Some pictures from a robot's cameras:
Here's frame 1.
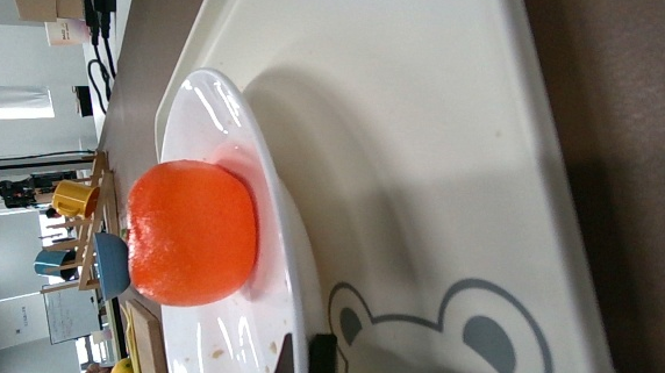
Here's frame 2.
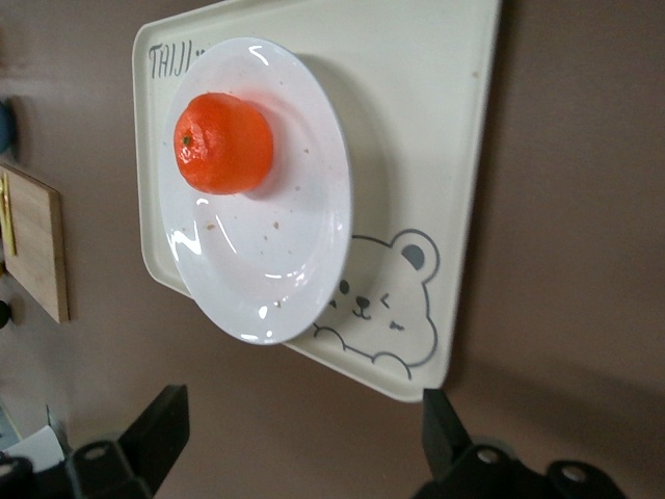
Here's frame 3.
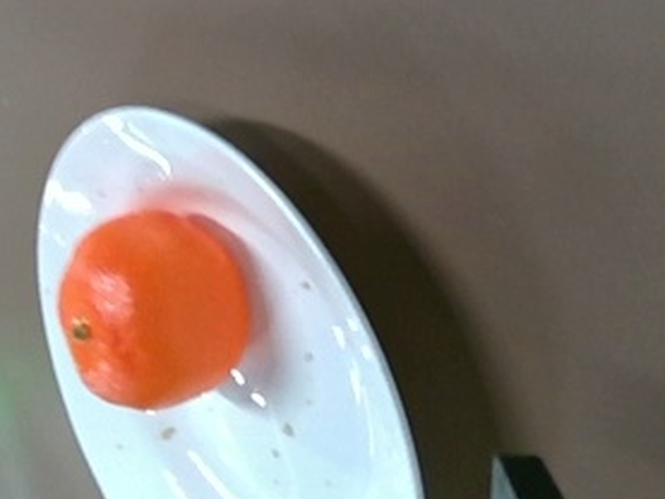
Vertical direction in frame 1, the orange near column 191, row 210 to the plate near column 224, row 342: down.
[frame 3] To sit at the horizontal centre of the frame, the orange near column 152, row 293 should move right.
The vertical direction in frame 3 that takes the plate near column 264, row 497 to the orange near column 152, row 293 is up.
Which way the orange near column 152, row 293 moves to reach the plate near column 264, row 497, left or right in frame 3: right.
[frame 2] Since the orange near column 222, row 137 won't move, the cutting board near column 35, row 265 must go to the right in the image to meet it.
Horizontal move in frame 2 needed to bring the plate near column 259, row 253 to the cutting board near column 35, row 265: left.
